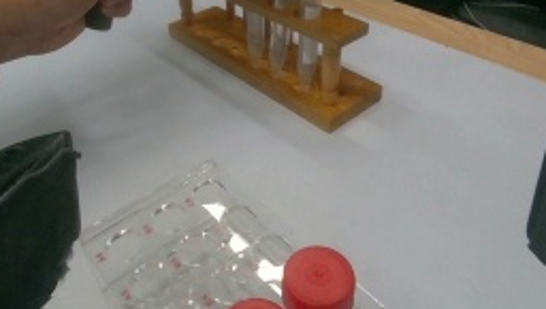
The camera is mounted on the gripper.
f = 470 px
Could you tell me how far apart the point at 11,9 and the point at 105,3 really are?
2.5 inches

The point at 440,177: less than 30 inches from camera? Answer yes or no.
Yes

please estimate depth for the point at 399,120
15.2 inches

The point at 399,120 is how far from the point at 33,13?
11.2 inches

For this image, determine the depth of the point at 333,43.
12.8 inches

